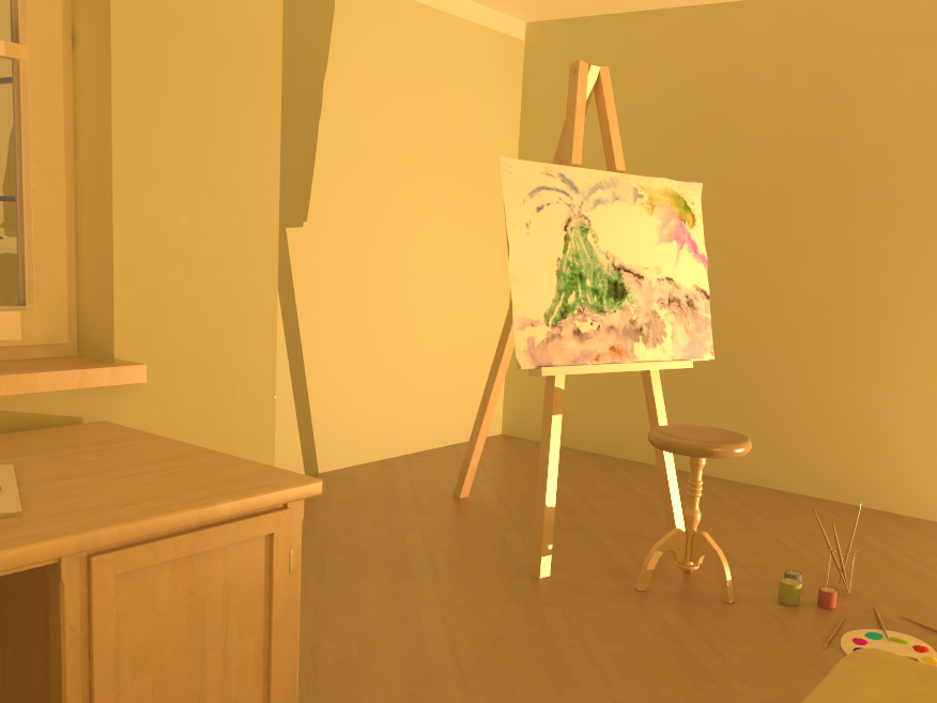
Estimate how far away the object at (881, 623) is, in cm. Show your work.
Edges: (875, 607), (887, 641)
Physical size ≈ 11.9 cm
Apparent size = sqrt((887 - 875)^2 + (641 - 607)^2) = 36 px
Focal length ≈ 950 px
Distance from the camera = focal length * physical size / apparent size = 950 * 11.9 / 36 = 314.0 cm
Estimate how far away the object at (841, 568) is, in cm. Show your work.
Edges: (855, 551), (849, 594)
Physical size ≈ 15.4 cm
Apparent size = sqrt((855 - 849)^2 + (594 - 551)^2) = 43 px
Distance from the camera = focal length * physical size / apparent size = 950 * 15.4 / 43 = 340.2 cm
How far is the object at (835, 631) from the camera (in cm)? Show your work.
Edges: (845, 616), (824, 647)
Physical size ≈ 12.0 cm
Apparent size = sqrt((845 - 824)^2 + (647 - 616)^2) = 37 px
Distance from the camera = focal length * physical size / apparent size = 950 * 12.0 / 37 = 308.1 cm
